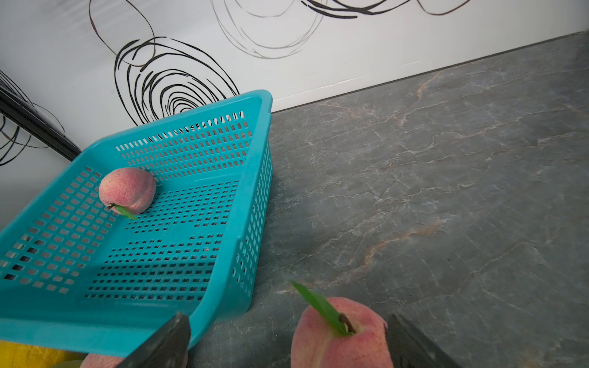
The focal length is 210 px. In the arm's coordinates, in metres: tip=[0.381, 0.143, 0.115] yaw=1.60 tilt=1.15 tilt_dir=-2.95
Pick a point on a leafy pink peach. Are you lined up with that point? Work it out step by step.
Leafy pink peach: pixel (339, 337)
Where the gripper would land if it went straight down: (314, 314)
Gap right in the image ≈ 0.013 m
Gap up in the image ≈ -0.010 m
Image right, in the arm's axes = (cos(yaw), sin(yaw)) = (cos(1.60), sin(1.60)) = (-0.029, 1.000)
Image up, in the arm's axes = (-sin(yaw), cos(yaw)) = (-1.000, -0.029)
Move = gap right * image right + gap up * image up = 0.013 * (-0.029, 1.000) + (-0.010) * (-1.000, -0.029) = (0.010, 0.013) m
New position = tip + move = (0.381, 0.143) + (0.010, 0.013) = (0.391, 0.156) m
Length of the move = sqrt(0.010^2 + 0.013^2) = 0.016 m
Lined up (within 0.02 m)? 0.016 < 0.02, so yes
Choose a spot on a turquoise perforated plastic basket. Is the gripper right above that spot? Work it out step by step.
Turquoise perforated plastic basket: pixel (95, 331)
Where the gripper would land if it went straight down: (314, 314)
Gap right in the image ≈ -0.131 m
Gap up in the image ≈ -0.008 m
Image right, in the arm's axes = (cos(yaw), sin(yaw)) = (cos(1.60), sin(1.60)) = (-0.029, 1.000)
Image up, in the arm's axes = (-sin(yaw), cos(yaw)) = (-1.000, -0.029)
Move = gap right * image right + gap up * image up = -0.131 * (-0.029, 1.000) + (-0.008) * (-1.000, -0.029) = (0.012, -0.131) m
New position = tip + move = (0.381, 0.143) + (0.012, -0.131) = (0.393, 0.012) m
Length of the move = sqrt(0.012^2 + (-0.131)^2) = 0.132 m
Lined up (within 0.02 m)? 0.132 >= 0.02, so no
